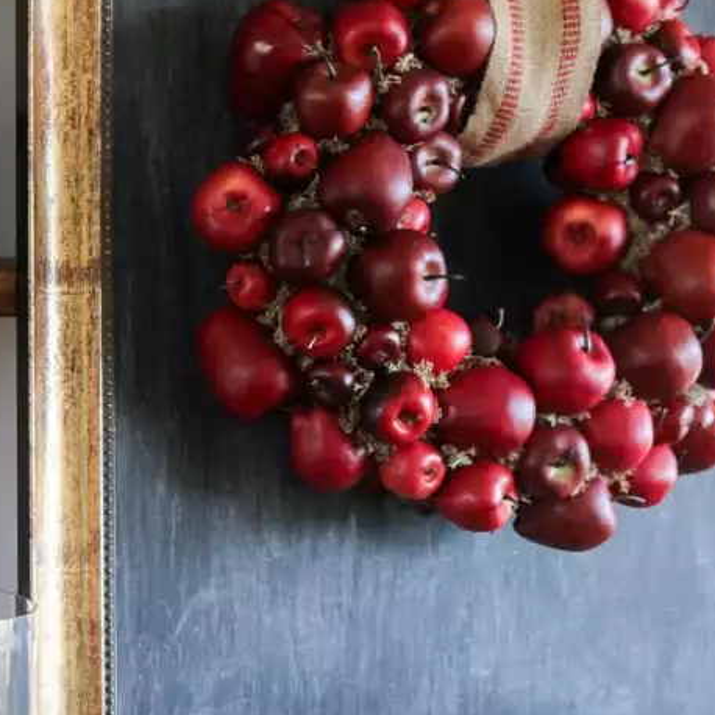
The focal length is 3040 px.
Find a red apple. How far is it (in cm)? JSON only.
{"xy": [270, 55], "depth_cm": 190.3}
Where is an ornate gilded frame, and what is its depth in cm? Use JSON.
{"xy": [77, 325], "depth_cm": 193.3}
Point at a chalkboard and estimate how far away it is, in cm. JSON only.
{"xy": [377, 583], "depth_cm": 199.2}
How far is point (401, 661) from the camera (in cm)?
199.4
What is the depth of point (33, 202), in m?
1.927
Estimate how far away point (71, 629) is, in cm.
193.0
